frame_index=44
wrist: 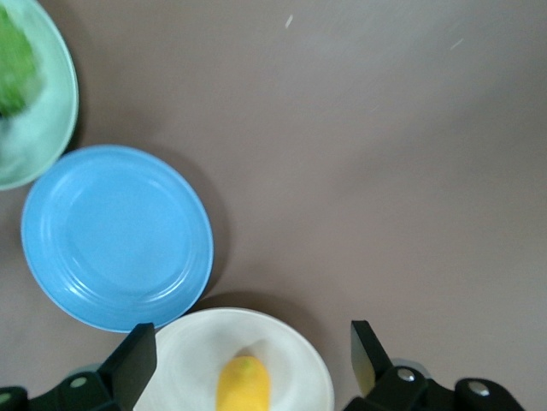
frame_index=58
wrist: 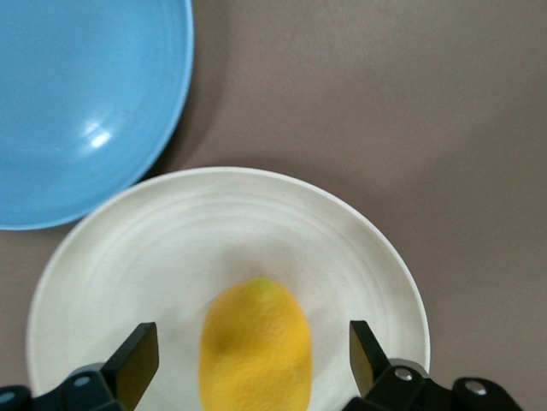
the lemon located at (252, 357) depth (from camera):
15.2 cm
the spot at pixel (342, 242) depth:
17.9 cm
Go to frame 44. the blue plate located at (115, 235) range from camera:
34.7 cm
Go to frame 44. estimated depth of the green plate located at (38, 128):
32.5 cm
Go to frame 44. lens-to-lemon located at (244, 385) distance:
32.2 cm
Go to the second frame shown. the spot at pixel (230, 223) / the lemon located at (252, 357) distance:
7.0 cm
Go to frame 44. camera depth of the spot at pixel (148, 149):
33.3 cm
